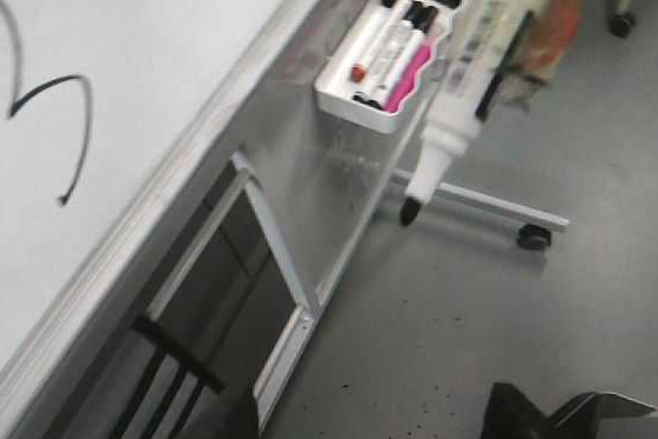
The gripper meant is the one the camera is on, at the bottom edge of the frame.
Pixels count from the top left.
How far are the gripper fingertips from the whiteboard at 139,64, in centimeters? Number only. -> 26.3
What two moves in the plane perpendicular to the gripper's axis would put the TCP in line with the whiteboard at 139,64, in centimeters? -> left: 11.8, then up: 5.9
